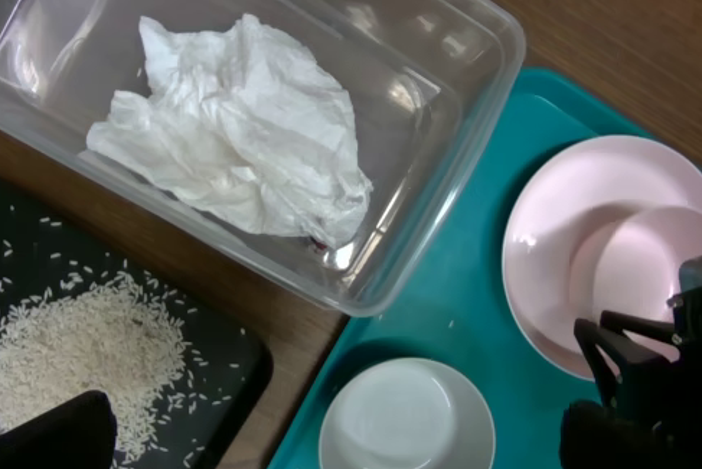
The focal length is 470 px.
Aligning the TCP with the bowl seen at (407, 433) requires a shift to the right.
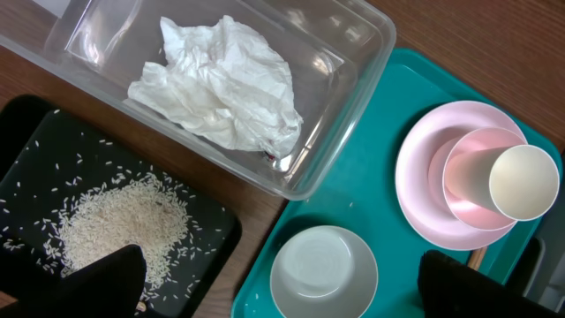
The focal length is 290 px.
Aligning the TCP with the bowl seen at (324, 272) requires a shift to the right.
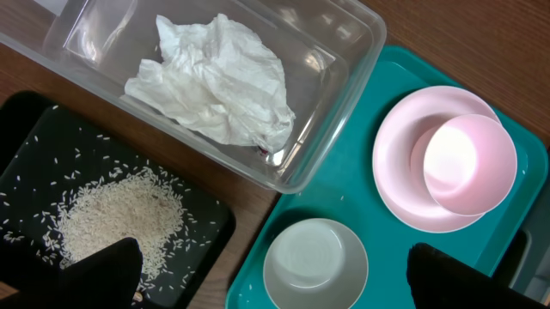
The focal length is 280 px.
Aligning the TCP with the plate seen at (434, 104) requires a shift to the right.
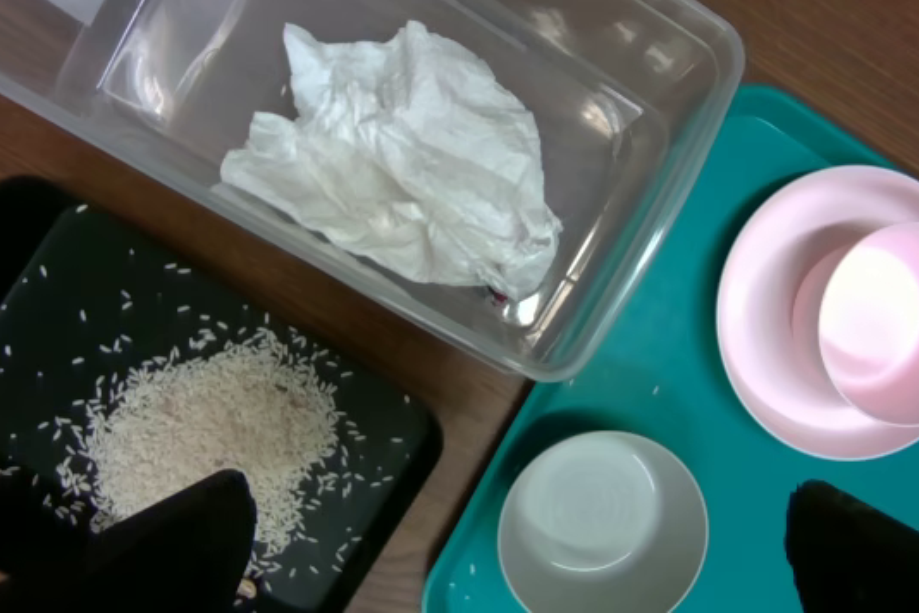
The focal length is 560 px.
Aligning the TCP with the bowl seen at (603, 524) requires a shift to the right.
